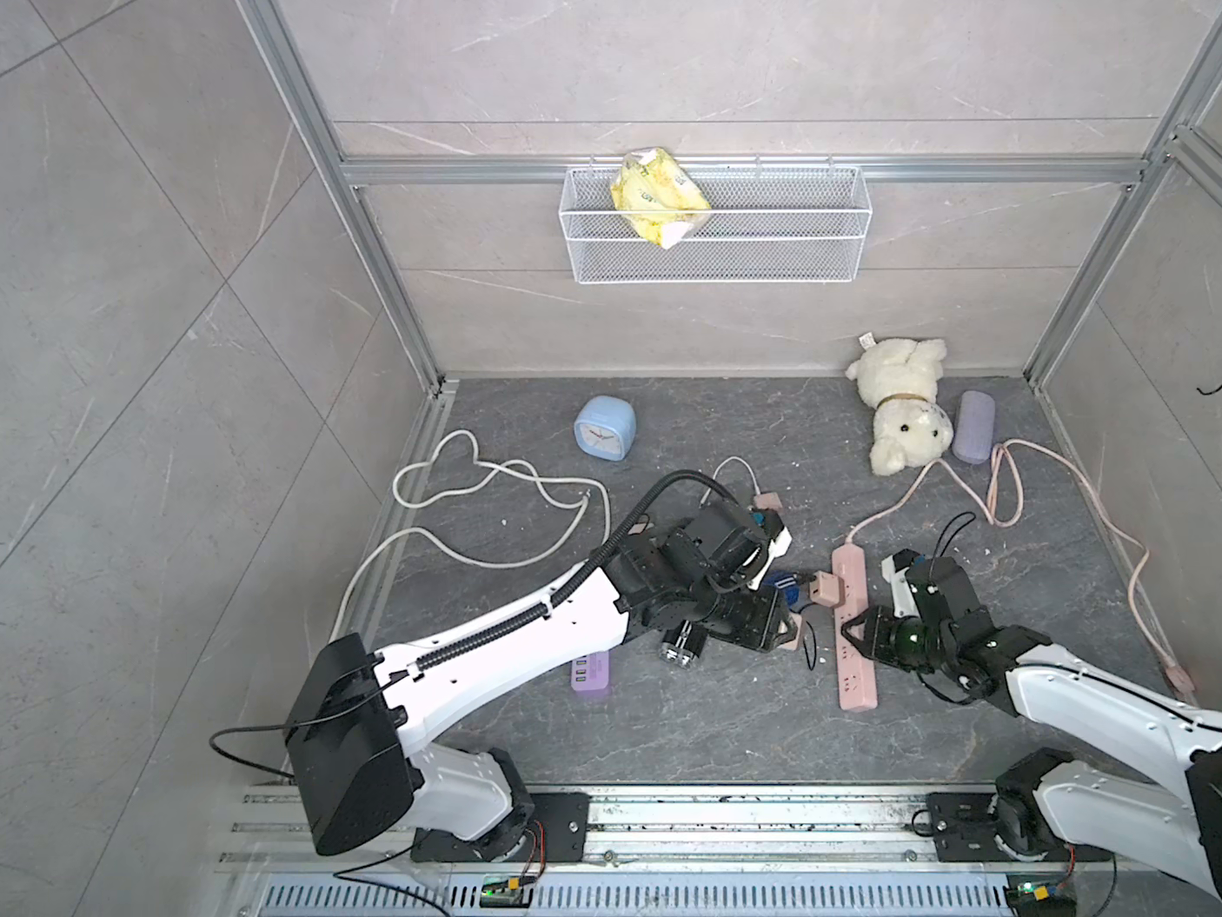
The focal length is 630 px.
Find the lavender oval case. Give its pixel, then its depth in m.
(974, 440), 1.093 m
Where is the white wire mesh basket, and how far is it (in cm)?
(763, 227), 90.8 cm
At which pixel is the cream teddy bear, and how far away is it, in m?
(911, 425), 1.049 m
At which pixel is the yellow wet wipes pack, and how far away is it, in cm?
(652, 187), 88.2 cm
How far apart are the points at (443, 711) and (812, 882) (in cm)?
52.9
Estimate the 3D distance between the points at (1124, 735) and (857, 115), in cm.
79.3
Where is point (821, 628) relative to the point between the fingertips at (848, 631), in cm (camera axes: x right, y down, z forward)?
-3.2, 0.6, 3.1
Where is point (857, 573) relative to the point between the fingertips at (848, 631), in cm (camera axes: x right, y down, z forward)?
2.2, -7.2, 4.0
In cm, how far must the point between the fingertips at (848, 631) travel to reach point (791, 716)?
13.8
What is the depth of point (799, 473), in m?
1.091
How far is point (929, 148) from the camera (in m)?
0.927
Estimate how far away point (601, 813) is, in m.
0.768
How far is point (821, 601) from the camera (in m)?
0.891
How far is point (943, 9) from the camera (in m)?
0.789
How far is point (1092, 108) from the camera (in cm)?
89.0
